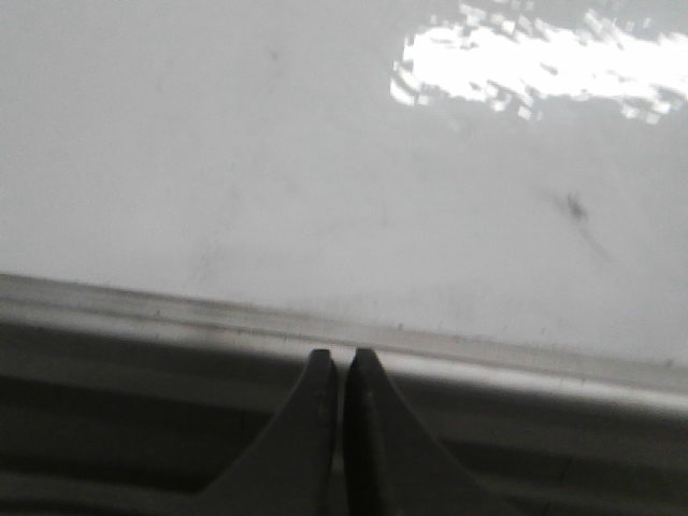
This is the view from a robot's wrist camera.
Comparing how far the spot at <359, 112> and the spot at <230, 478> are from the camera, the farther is the spot at <359, 112>.
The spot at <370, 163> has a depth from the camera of 0.223 m.
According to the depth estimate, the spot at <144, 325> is 0.211 m from the camera.
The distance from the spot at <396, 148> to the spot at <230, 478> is 0.175 m.
